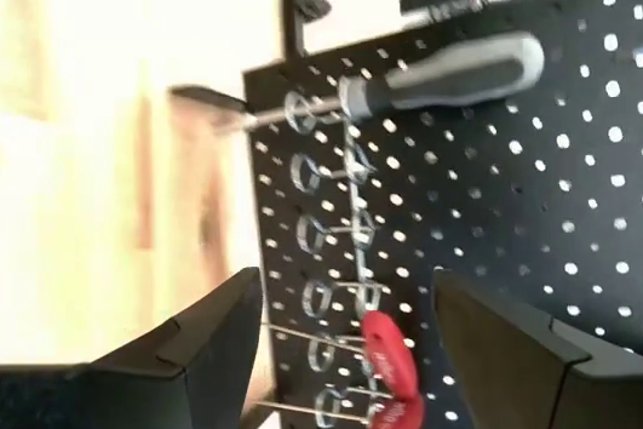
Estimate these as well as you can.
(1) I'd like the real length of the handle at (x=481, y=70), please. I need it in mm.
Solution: 108 mm
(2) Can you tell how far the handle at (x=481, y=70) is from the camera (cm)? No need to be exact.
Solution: 20 cm
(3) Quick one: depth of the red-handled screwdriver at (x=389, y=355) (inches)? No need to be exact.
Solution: 9 in
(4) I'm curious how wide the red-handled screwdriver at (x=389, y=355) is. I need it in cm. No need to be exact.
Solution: 2 cm
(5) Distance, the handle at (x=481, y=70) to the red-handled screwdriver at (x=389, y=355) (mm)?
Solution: 162 mm
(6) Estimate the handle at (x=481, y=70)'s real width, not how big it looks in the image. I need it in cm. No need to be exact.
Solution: 3 cm
